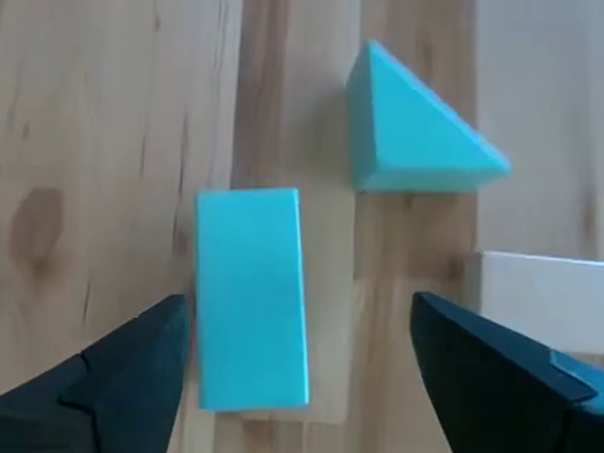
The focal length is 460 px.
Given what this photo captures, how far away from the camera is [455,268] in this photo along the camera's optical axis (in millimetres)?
167

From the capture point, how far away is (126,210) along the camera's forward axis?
6.13 inches

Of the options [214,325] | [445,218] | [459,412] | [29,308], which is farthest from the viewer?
[445,218]

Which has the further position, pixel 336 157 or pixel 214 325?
pixel 336 157

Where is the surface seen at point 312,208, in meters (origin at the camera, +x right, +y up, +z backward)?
(0.003, 0.006, -0.164)

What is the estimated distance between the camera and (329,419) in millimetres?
155

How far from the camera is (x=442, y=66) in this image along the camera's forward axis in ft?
0.58

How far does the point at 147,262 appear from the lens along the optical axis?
0.506 ft

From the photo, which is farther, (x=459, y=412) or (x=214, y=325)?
(x=214, y=325)

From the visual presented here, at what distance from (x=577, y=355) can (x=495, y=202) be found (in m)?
0.06

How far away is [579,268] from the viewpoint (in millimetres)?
159

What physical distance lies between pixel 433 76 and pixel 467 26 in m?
0.03

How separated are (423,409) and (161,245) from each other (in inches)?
4.16

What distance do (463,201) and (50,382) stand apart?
14.7 centimetres

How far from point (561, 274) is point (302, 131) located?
0.10 m

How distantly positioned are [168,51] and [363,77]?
72mm

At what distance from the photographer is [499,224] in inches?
6.75

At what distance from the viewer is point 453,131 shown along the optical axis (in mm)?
142

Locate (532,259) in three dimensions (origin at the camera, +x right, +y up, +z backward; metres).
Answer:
(0.076, -0.011, -0.160)

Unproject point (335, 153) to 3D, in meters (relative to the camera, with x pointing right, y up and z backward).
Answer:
(0.012, 0.026, -0.168)

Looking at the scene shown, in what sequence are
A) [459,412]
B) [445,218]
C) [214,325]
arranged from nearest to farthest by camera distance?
[459,412] → [214,325] → [445,218]

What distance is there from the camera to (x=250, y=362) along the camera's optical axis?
12.4cm

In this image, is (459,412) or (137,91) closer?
(459,412)
